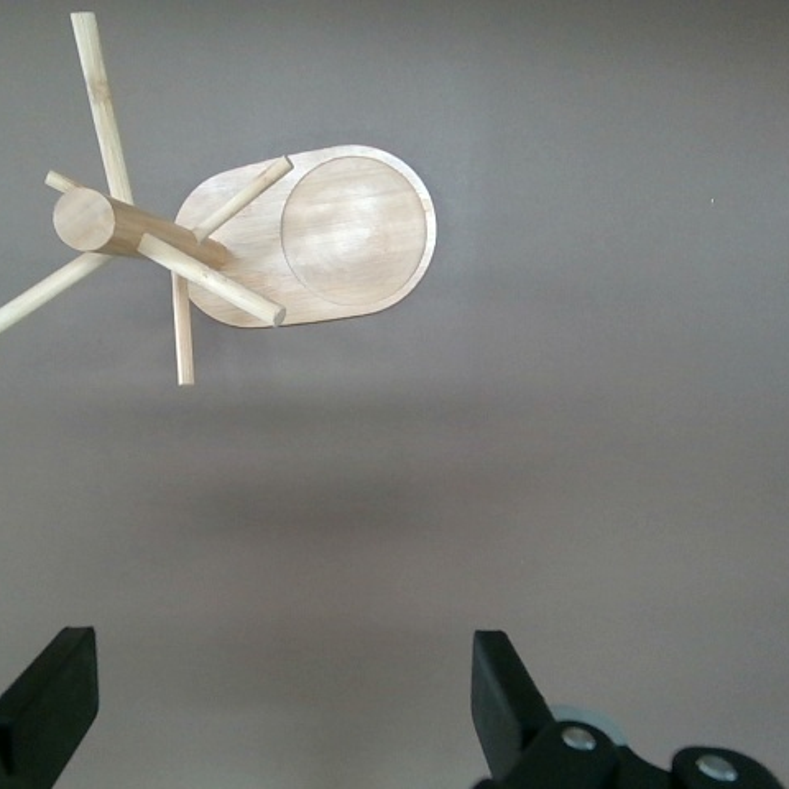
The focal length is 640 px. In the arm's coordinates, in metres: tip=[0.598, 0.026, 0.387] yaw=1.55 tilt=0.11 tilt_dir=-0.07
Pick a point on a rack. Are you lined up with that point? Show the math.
Rack: pixel (357, 230)
Going straight down, the gripper lands at: (319, 382)
Error right in the image ≈ 0.034 m
Error up in the image ≈ 0.125 m
Image right, in the arm's axes = (cos(yaw), sin(yaw)) = (cos(1.55), sin(1.55)) = (0.021, 1.000)
Image up, in the arm's axes = (-sin(yaw), cos(yaw)) = (-1.000, 0.021)
Move = error right × image right + error up × image up = 0.034 × (0.021, 1.000) + 0.125 × (-1.000, 0.021) = (-0.124, 0.037) m
Goal = tip + move = (0.598, 0.026) + (-0.124, 0.037) = (0.474, 0.063) m
Distance to move = √((-0.124)² + 0.037²) = 0.129 m
Lined up (within 0.02 m)? 0.129 ≥ 0.02, so no
